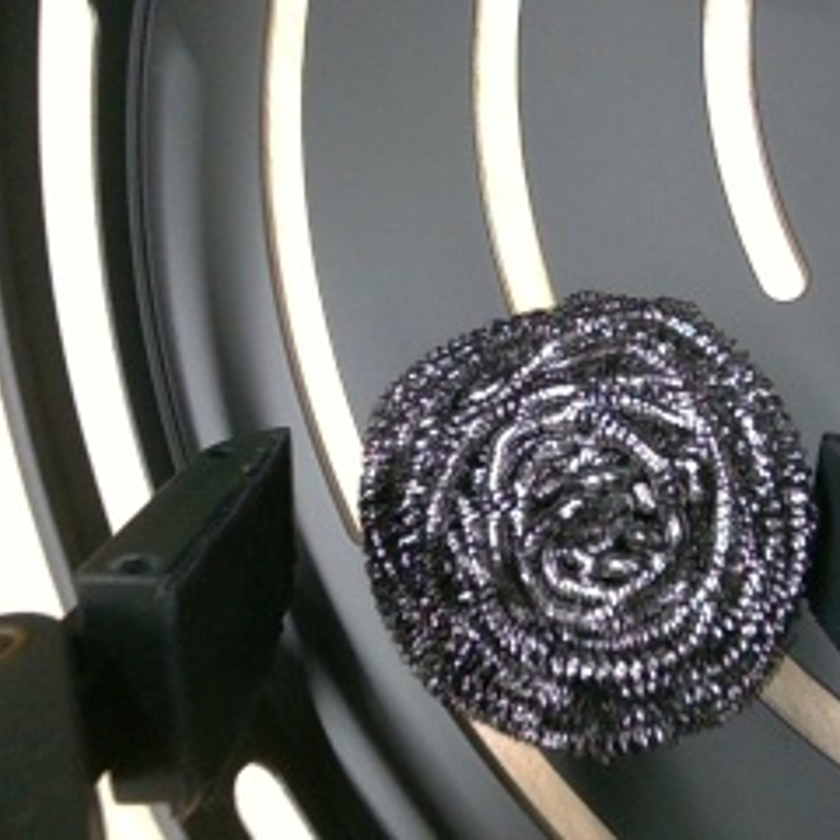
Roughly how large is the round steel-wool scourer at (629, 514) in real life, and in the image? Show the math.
Physical size ≈ 4.6 cm
Opposite edges: (378, 607), (799, 452)
Size in pixels = √((799 - 378)² + (607 - 452)²) = 449 px
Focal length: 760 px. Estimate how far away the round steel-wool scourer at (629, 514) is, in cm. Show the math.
Depth = focal length × physical size / size in pixels = 760 × 4.6 / 449 = 7.8 cm
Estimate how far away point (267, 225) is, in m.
0.141
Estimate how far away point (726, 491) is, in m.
0.073
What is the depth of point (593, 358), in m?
0.077
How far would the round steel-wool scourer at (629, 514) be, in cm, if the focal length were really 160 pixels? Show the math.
Depth = focal length × physical size / size in pixels = 160 × 4.6 / 449 = 1.6 cm
